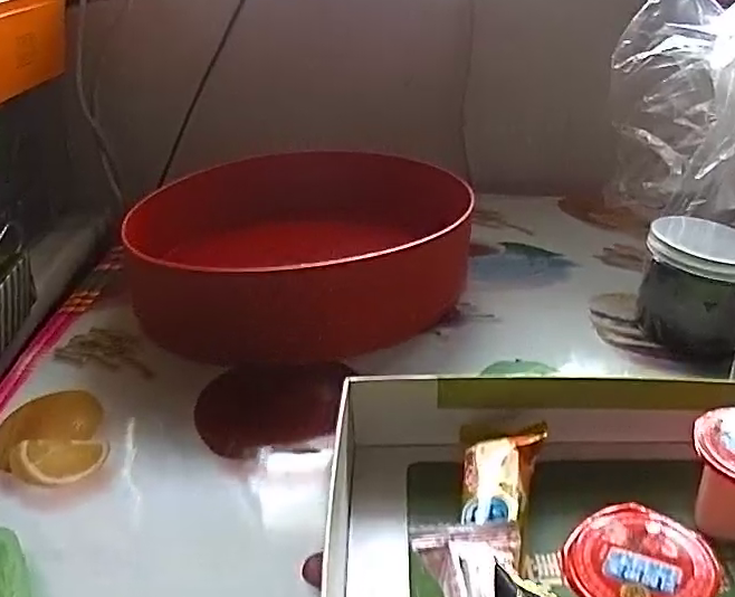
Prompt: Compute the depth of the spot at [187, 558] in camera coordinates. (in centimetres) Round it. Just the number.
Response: 24

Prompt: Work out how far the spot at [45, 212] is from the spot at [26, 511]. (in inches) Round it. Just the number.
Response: 15

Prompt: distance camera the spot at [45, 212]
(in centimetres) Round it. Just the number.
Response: 58

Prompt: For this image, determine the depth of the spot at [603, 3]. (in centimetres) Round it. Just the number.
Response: 54

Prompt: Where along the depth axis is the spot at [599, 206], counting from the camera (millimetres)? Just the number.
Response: 563

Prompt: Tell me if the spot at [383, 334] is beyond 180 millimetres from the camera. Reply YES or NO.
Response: YES

